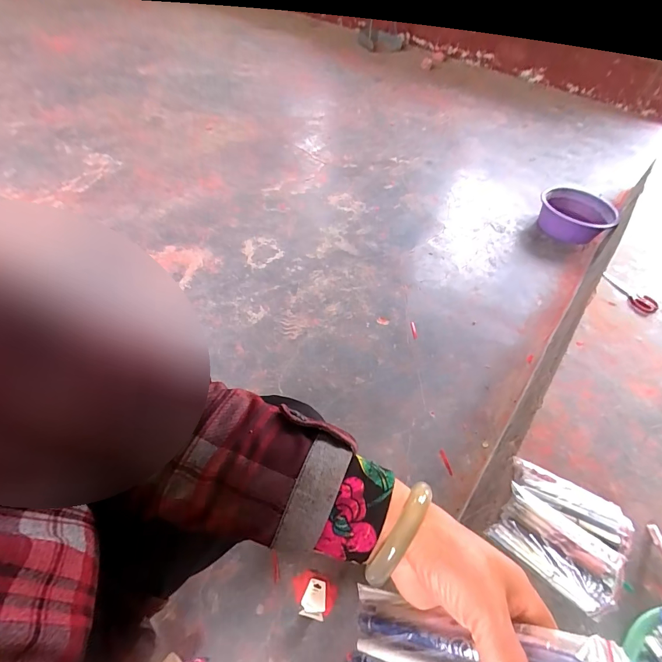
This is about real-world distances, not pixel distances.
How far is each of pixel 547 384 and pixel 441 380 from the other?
0.816ft

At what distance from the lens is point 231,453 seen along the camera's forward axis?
25.2 centimetres

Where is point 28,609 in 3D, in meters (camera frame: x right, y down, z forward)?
(-0.151, 0.139, 0.177)

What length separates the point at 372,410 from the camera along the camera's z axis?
87.4cm

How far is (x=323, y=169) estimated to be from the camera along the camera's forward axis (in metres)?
1.509

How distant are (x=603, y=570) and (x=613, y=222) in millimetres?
1322

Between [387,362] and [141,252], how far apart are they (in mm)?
986

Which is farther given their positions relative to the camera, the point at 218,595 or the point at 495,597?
the point at 218,595

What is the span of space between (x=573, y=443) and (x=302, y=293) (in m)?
0.767

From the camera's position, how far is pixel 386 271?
3.871ft

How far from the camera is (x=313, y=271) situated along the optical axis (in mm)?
1155

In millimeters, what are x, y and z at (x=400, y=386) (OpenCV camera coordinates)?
(179, 143, 916)

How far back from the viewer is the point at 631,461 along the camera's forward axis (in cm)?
65.5

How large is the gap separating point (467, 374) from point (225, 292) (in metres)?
0.759

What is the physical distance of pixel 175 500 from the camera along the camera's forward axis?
0.828 feet

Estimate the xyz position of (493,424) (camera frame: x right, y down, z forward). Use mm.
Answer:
(405, 233, 882)

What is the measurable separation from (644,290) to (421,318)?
1.942ft

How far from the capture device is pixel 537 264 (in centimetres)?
127.1

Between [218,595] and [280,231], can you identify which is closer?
[218,595]

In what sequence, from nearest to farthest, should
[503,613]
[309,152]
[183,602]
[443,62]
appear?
[503,613] < [183,602] < [309,152] < [443,62]

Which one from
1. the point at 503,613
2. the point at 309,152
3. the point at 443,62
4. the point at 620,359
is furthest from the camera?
the point at 443,62

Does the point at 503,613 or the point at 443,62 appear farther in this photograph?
the point at 443,62

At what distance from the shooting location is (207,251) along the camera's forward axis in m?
1.248
